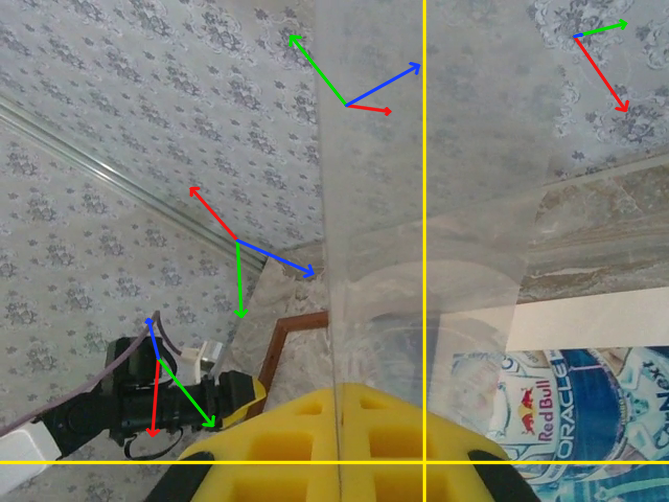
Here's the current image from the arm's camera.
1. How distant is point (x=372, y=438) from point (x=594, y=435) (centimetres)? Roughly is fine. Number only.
33
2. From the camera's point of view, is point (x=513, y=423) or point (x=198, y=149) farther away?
point (x=198, y=149)
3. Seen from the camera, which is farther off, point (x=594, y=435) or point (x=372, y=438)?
point (x=594, y=435)
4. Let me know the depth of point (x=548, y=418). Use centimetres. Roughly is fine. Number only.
35
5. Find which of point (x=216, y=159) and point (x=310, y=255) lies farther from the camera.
point (x=310, y=255)
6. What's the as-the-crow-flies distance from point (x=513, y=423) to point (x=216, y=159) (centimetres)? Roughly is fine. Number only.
56
